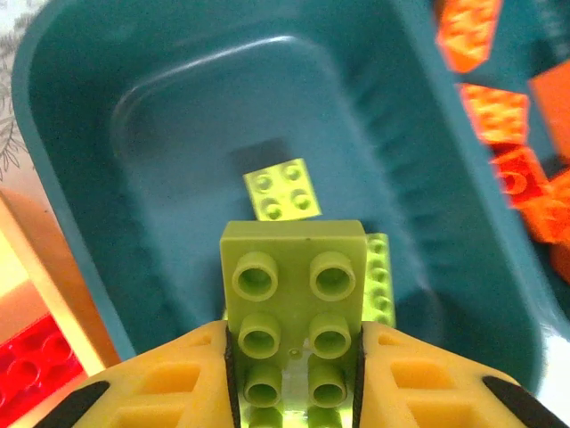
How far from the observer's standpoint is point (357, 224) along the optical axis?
8.2cm

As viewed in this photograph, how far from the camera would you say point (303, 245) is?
0.243 feet

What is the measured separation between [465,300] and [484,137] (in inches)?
3.79

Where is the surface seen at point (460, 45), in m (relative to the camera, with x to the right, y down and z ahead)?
(0.103, -0.102, 0.207)

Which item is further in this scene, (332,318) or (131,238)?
(131,238)

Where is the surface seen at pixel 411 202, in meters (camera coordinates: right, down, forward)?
(0.071, -0.007, 0.201)

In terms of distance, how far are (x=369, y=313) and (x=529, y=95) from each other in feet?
0.614

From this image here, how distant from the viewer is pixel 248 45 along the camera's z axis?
0.198 metres

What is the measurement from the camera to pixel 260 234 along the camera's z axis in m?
0.076

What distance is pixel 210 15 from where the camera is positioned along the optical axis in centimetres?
17.0

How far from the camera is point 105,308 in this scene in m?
0.122

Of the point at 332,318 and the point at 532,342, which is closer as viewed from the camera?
the point at 332,318

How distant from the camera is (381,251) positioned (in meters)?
0.198

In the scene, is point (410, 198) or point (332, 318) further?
point (410, 198)

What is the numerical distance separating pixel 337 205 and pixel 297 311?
0.435ft

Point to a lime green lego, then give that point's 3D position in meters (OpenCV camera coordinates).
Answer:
[294, 294], at (0.001, 0.018, 0.077)

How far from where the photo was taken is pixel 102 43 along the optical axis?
149mm

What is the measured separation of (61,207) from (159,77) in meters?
0.097
